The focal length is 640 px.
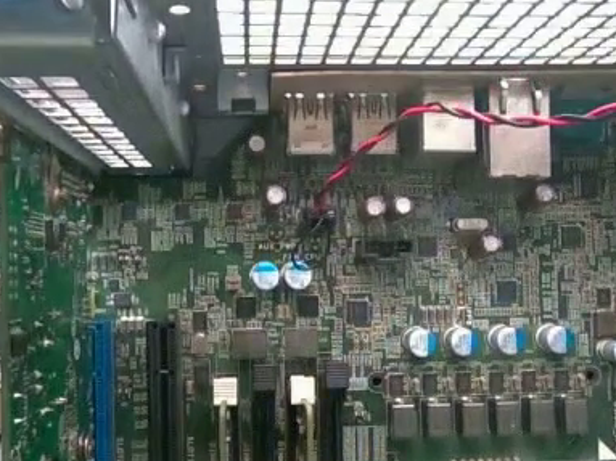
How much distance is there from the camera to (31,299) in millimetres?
127

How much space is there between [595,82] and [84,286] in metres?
0.148

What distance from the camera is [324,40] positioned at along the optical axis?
14.3 cm

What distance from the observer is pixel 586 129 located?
0.651 feet

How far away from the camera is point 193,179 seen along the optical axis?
19.2cm

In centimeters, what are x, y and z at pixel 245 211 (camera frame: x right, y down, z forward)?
(-1.9, -0.6, 19.3)

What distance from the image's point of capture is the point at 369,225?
0.193 metres

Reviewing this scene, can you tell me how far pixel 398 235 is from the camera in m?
0.195

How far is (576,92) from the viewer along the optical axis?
181 millimetres

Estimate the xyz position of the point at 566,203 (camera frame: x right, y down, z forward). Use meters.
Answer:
(0.080, -0.008, 0.202)

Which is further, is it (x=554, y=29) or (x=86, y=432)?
(x=86, y=432)

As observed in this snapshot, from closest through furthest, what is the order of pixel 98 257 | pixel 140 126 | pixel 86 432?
pixel 140 126 < pixel 86 432 < pixel 98 257

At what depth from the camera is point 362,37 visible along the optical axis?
142mm

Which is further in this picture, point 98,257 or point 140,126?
point 98,257

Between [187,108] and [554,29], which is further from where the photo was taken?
[187,108]

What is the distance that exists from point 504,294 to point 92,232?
12.6 cm

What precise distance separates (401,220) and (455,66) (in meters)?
0.050

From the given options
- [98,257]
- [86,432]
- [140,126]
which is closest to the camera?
[140,126]

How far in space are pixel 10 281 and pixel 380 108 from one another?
0.355ft

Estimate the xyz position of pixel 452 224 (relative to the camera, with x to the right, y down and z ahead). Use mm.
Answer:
(44, -2, 197)

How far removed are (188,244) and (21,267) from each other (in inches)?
2.78

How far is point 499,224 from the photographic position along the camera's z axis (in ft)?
0.655

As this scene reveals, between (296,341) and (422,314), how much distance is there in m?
0.039
